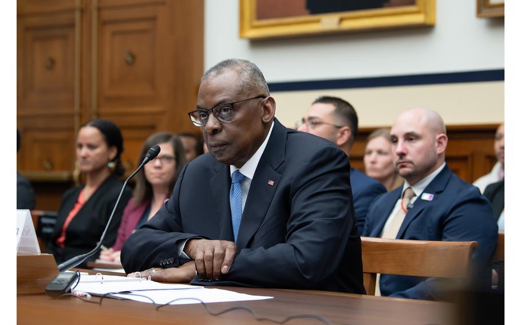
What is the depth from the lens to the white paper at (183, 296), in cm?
226.1
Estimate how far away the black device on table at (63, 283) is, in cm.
226.5
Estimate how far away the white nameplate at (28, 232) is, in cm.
234.4
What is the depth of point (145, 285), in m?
2.402
